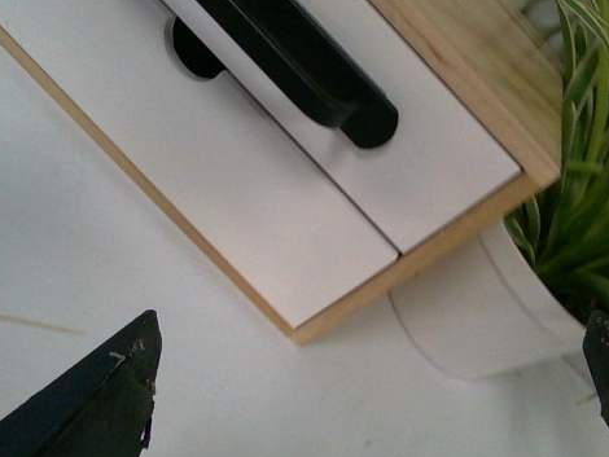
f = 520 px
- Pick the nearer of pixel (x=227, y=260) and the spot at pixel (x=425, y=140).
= spot at pixel (x=425, y=140)
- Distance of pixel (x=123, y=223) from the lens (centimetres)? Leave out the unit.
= 33.4
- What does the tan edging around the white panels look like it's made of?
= It looks like it's made of light-coloured wood.
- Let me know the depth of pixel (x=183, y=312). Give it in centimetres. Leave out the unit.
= 32.4
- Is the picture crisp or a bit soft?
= The picture is a bit soft, with slightly blurry edges and fine detail.
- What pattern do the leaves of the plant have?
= Lengthwise green and pale stripes
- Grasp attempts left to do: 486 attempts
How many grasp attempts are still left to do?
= There are 486 grasp attempts left to do.
